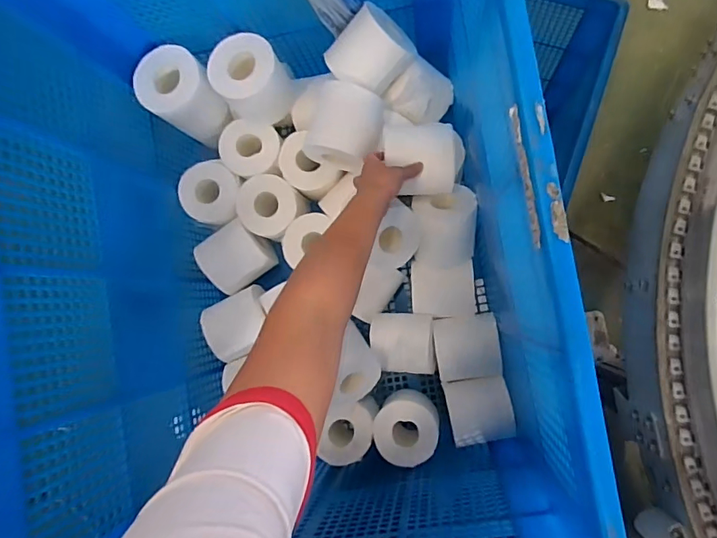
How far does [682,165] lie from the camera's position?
1.866 feet

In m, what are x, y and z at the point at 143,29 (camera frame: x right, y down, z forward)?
(-0.326, -0.368, 0.749)

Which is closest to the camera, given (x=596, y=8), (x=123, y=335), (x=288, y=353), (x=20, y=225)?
(x=288, y=353)

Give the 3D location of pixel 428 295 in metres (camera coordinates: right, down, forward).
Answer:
(0.122, 0.046, 0.783)

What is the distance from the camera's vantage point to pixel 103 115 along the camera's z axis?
0.706 m

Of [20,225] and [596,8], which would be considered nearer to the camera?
[20,225]

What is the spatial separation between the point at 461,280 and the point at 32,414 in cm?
58.7

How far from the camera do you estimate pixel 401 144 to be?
681 mm

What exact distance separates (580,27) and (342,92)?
23.61 inches

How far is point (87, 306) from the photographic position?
2.006ft

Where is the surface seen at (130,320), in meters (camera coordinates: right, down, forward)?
(-0.313, 0.071, 0.680)

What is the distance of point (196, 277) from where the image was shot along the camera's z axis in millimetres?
830

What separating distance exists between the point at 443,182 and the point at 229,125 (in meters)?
0.403

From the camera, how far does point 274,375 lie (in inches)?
14.44

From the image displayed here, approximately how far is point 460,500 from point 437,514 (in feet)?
0.144

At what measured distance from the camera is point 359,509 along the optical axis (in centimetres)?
65.3

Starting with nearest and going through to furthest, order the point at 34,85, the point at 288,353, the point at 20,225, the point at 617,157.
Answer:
the point at 288,353 → the point at 20,225 → the point at 34,85 → the point at 617,157

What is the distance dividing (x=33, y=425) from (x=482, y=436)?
60.0 cm

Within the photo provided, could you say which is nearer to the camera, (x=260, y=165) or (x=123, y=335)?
(x=123, y=335)

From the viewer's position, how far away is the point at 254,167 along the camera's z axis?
0.843 metres

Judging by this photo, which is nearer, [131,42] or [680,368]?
[680,368]

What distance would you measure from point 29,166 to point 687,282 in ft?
2.572

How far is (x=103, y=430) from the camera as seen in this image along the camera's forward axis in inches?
23.33
